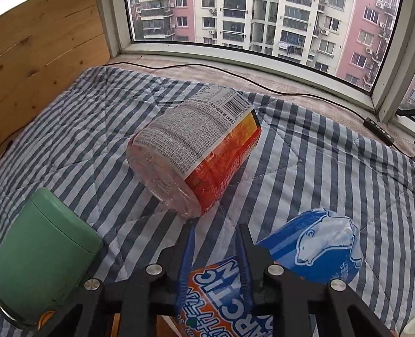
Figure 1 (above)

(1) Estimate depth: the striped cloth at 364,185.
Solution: 7.7 inches
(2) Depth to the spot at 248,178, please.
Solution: 8.0 inches
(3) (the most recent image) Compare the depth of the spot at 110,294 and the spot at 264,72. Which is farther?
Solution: the spot at 264,72
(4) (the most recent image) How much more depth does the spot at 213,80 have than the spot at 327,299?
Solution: 11.8 inches
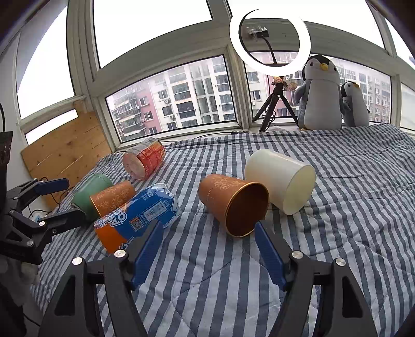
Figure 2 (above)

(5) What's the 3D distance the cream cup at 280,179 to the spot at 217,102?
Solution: 20.7 inches
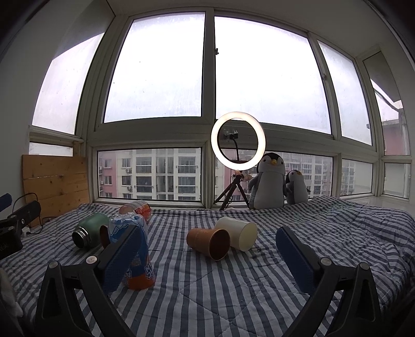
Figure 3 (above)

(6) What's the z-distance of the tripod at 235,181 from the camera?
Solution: 28.0 inches
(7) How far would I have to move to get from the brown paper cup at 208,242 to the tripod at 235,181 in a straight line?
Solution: 17.4 inches
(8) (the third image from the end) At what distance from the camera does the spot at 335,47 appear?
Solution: 12.0 inches
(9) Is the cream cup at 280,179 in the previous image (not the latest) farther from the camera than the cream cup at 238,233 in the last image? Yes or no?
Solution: no
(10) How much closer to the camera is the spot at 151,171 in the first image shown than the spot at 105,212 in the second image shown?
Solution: 3.2 inches
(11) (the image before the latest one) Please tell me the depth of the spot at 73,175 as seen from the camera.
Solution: 20.0 inches
